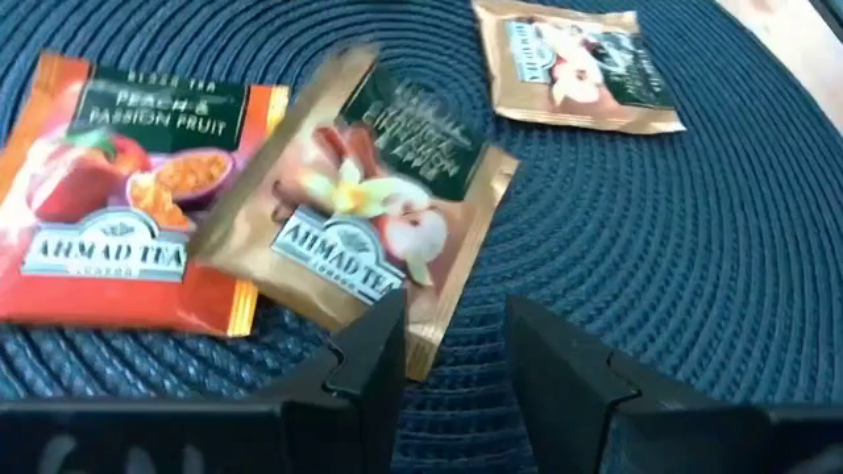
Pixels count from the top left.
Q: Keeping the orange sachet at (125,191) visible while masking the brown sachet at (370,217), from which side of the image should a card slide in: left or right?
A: right
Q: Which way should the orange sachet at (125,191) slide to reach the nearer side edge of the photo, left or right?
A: left
